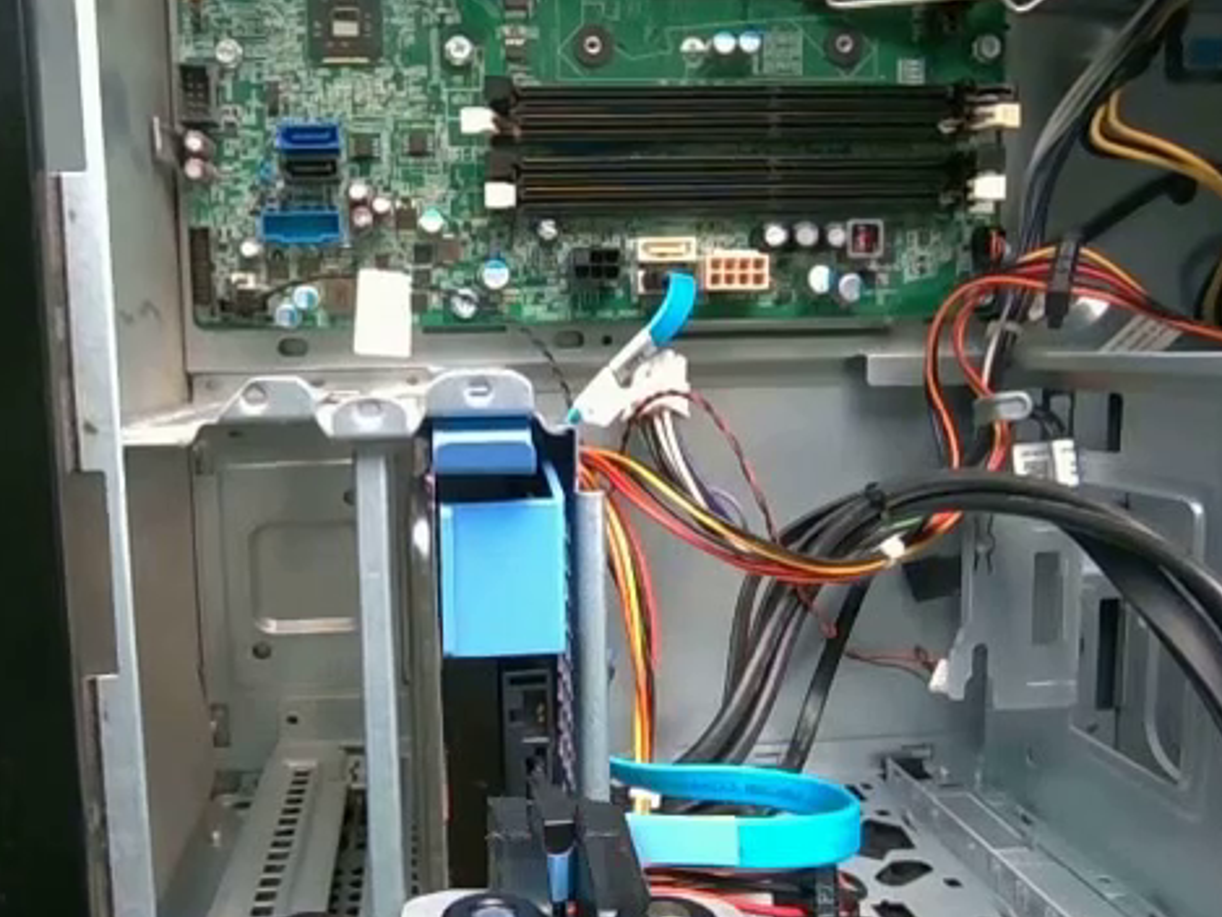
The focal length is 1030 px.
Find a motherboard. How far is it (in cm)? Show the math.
Pixel: (527, 71)
Edge pixels: (178, 76), (1001, 76)
Size in pixels = 1001 − 178 = 823 px
Actual size ≈ 25.0 cm
Depth = focal length × actual size / size in pixels = 1030 × 25.0 / 823 = 31.3 cm
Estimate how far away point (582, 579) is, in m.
0.188
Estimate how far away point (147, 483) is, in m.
0.279
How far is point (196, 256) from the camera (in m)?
0.308
